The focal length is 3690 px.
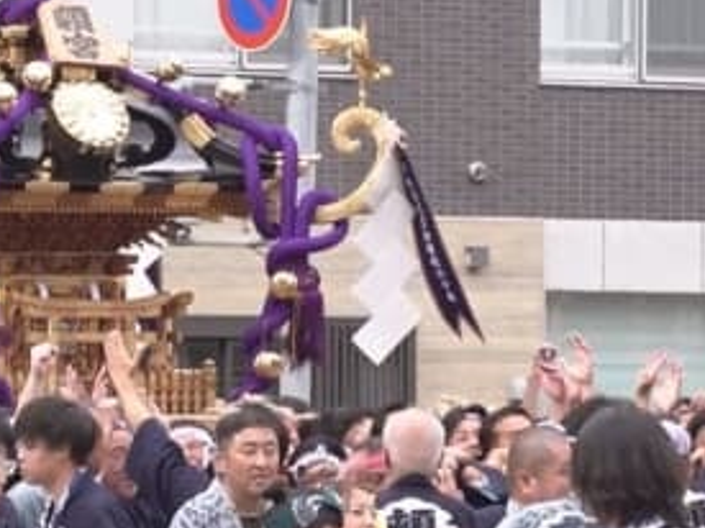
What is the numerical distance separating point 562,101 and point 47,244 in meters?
12.1

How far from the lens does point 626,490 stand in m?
9.81

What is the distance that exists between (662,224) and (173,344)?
1197 cm

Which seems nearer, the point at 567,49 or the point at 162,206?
the point at 162,206

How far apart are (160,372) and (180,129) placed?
46.0 inches

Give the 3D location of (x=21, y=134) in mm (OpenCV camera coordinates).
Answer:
(-1506, -591, 16784)

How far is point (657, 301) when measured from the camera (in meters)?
29.6

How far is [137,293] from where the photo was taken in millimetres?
18079

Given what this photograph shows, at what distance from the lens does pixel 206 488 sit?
43.4 ft

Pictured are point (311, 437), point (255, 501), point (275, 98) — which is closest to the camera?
point (255, 501)

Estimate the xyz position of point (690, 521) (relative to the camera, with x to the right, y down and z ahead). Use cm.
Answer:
(100, 77, 1106)

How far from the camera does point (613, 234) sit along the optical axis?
29173mm

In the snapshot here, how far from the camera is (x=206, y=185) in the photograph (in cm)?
1727

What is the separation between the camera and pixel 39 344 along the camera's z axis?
54.2ft

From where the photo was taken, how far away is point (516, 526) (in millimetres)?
12664

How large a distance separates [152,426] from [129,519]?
0.63m

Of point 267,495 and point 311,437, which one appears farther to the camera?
point 311,437

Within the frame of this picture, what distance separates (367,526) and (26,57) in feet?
19.0

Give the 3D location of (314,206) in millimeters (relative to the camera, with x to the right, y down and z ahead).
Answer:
(-181, -272, 17426)

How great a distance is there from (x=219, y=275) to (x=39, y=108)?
425 inches

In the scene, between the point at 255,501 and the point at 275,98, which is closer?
the point at 255,501

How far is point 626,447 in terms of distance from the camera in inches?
387

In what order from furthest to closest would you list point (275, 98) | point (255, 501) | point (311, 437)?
point (275, 98) → point (311, 437) → point (255, 501)
